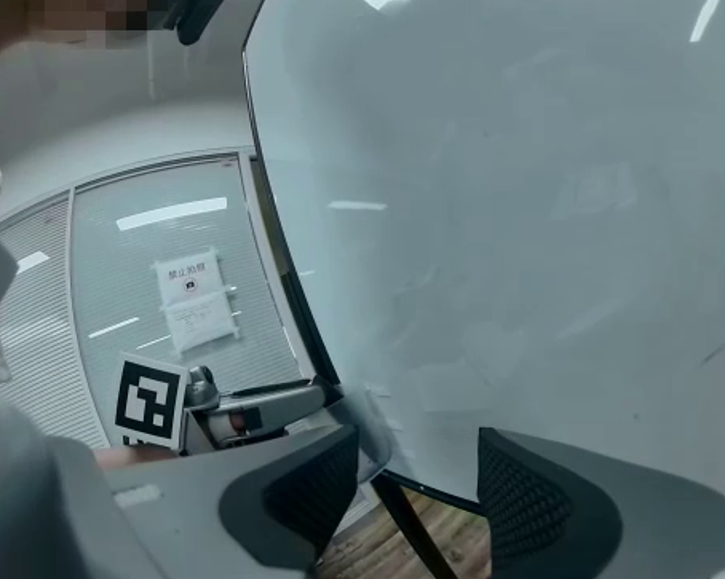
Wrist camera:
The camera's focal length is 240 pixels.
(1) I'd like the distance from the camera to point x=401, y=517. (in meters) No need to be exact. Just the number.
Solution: 0.29
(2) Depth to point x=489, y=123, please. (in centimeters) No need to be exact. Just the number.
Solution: 10
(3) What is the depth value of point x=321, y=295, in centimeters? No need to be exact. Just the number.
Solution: 29
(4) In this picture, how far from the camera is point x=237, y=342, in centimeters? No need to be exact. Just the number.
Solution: 122
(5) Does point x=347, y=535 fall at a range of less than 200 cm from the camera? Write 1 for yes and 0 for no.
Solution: 1
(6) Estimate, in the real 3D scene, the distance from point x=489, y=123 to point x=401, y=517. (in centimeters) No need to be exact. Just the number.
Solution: 49
